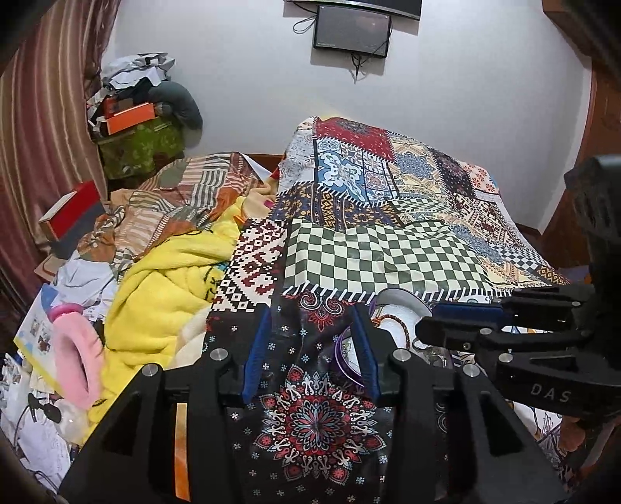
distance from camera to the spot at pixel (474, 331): 0.102 meters
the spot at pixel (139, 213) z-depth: 0.548 meters
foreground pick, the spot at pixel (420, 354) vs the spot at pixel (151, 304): the spot at pixel (420, 354)
